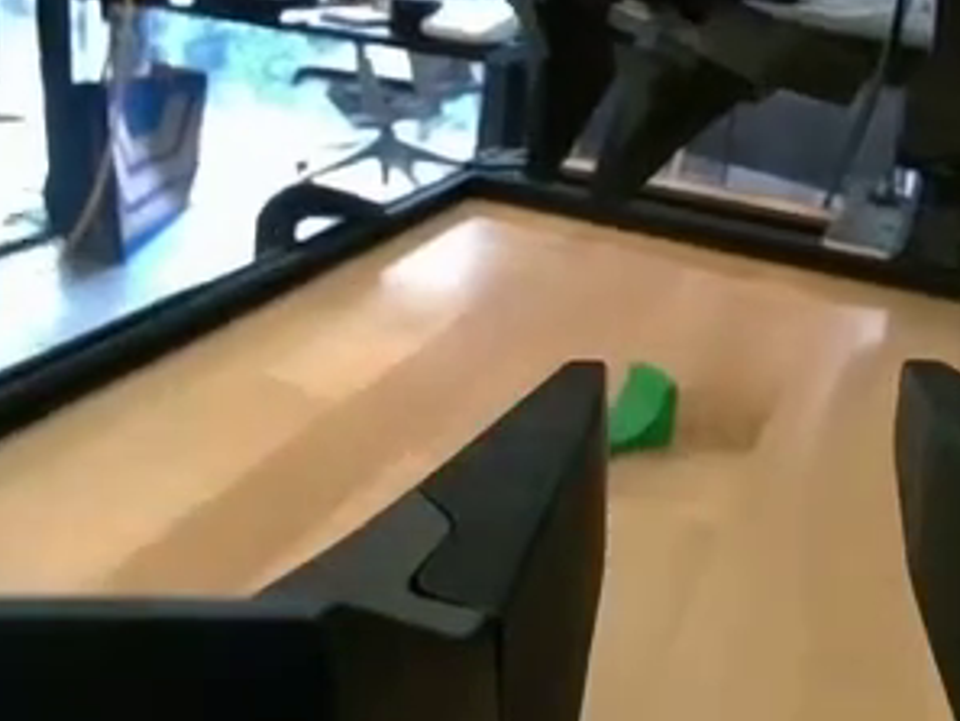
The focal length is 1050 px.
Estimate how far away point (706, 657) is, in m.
0.361
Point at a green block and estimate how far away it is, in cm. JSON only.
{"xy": [641, 415], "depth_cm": 49.2}
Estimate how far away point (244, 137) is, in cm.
354.7
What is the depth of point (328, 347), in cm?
55.7
